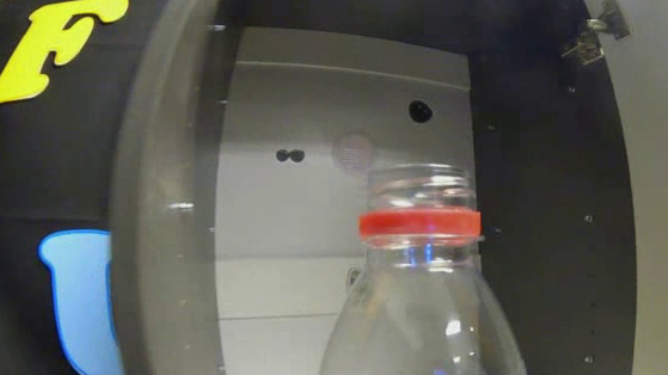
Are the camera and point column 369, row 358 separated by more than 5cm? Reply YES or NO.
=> YES
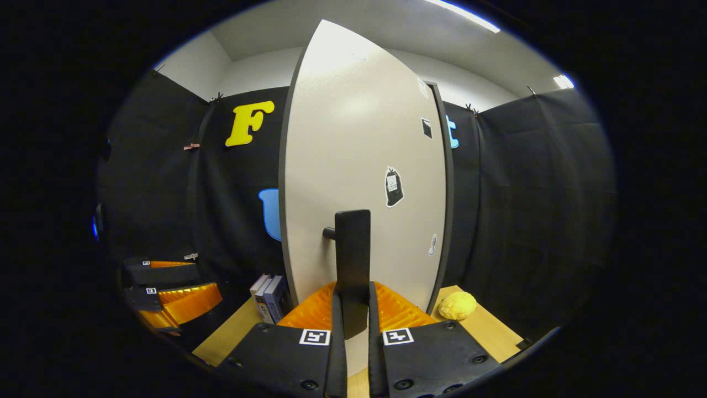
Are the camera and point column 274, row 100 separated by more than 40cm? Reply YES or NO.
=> YES
